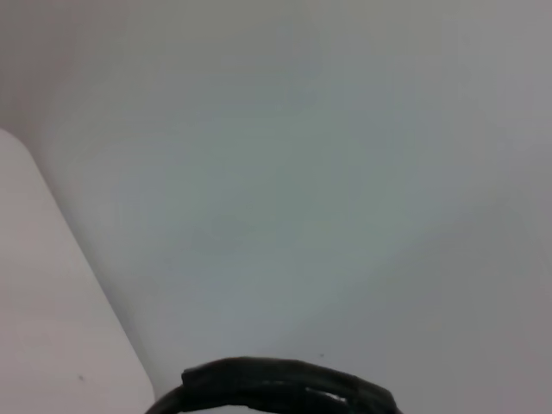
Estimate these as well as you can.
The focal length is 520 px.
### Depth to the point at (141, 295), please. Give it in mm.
561 millimetres

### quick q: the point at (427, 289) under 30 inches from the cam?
Yes

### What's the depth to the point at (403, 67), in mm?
510 millimetres

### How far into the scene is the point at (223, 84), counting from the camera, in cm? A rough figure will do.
59 centimetres

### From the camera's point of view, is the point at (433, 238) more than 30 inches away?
No

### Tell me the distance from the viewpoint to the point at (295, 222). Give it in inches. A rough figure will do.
20 inches

